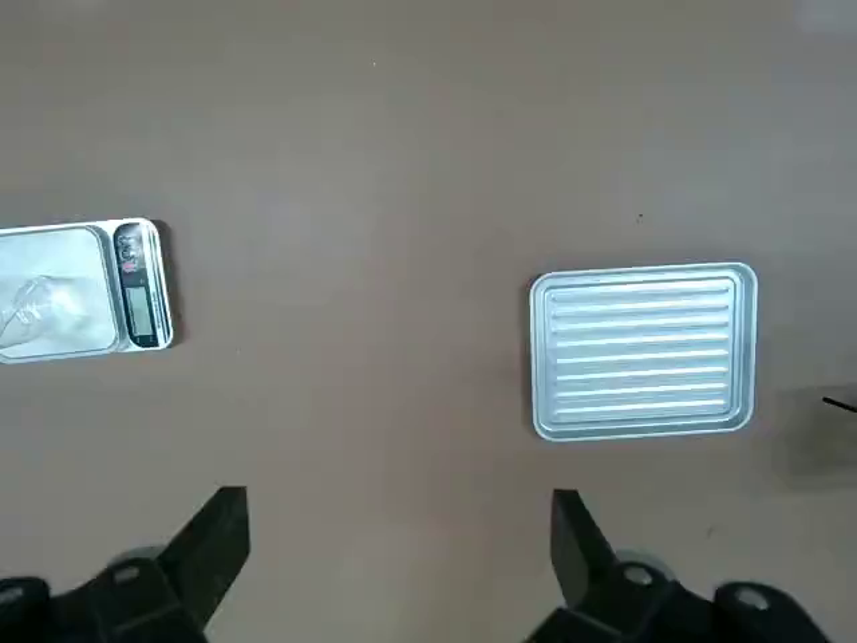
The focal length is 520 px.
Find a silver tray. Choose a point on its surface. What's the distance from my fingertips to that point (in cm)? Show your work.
Where the fingertips would meet: at (403, 497), depth ≈ 15.6 cm
Silver tray: at (644, 351), depth ≈ 60.2 cm
Ahead = object depth - fingertip depth = 60.2 - 15.6 = 44.6 cm
Right of the fingertips ≈ 25.7 cm
Down from the fingertips ≈ -2.4 cm
Straight-line distance = √(ahead² + right² + down²) = √(44.6² + 25.7² + (-2.4)²) = 51.5 cm
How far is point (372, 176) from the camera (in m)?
0.577
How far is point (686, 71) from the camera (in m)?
0.557
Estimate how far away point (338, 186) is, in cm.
58.0
